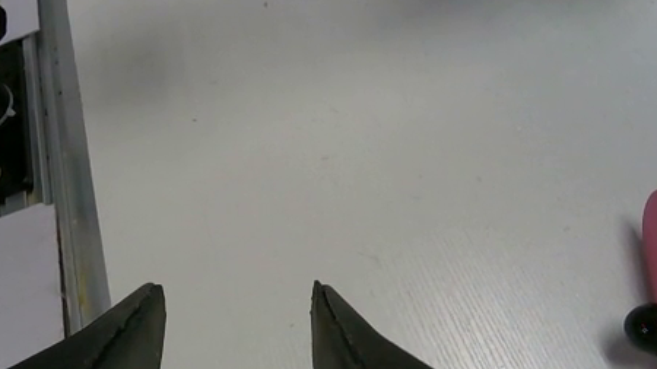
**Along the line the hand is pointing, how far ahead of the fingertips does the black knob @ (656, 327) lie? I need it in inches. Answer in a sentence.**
The approach-axis offset between the TCP and the black knob @ (656, 327) is 3.2in.

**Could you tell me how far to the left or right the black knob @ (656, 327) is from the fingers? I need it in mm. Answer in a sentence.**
I need to move sideways to line up with the black knob @ (656, 327), and the move is 230mm right.

